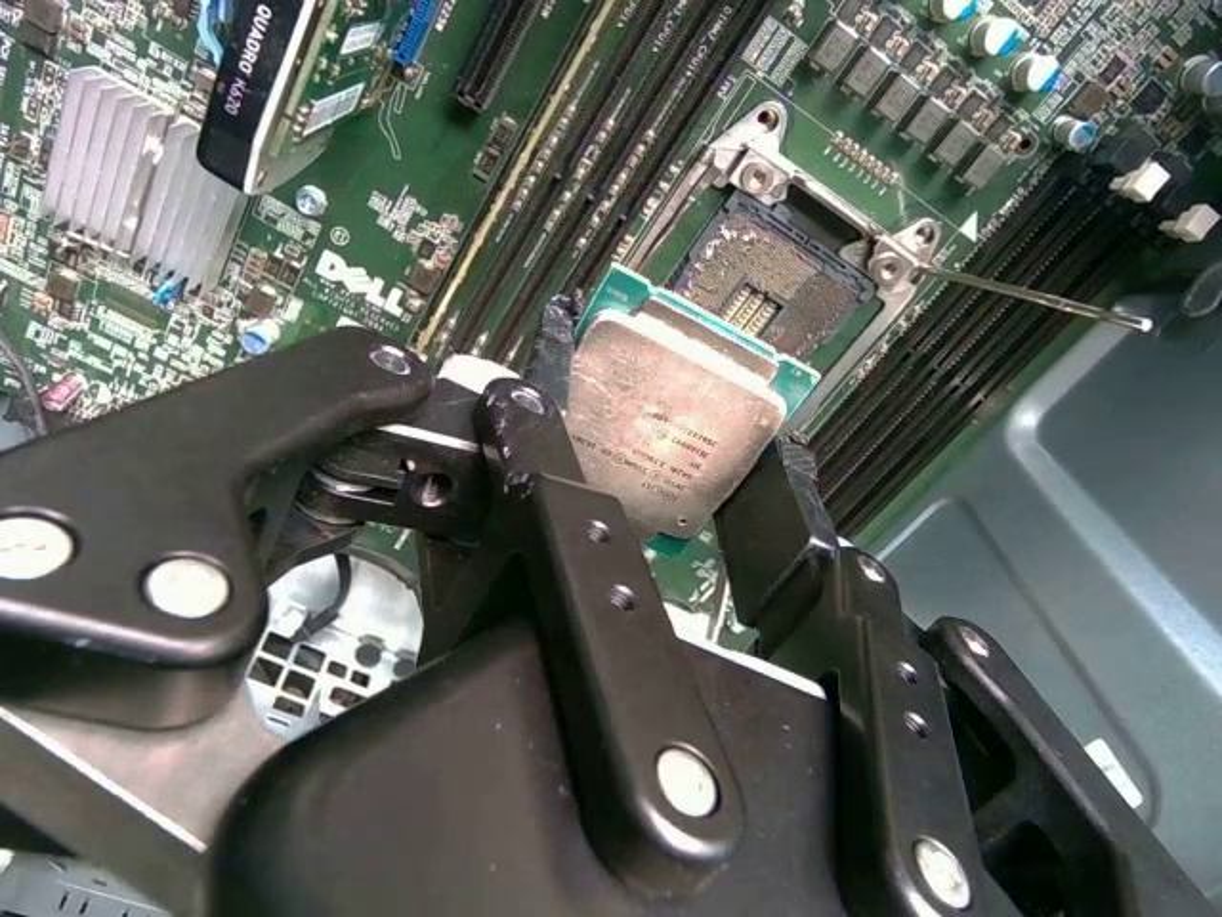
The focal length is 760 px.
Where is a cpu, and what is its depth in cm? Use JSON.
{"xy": [678, 430], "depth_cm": 14.4}
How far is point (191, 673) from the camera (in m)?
0.06
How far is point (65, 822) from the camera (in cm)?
5.6
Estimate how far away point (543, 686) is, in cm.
7.5
